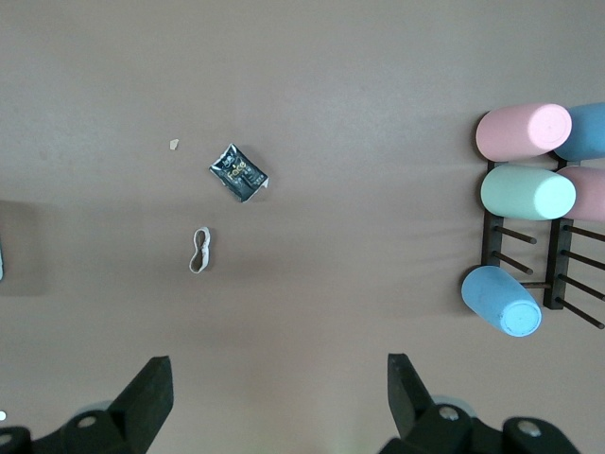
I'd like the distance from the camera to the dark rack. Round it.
The dark rack sits about 22 inches away.

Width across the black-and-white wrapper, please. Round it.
3 inches, roughly.

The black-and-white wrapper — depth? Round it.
Looks like 21 inches.

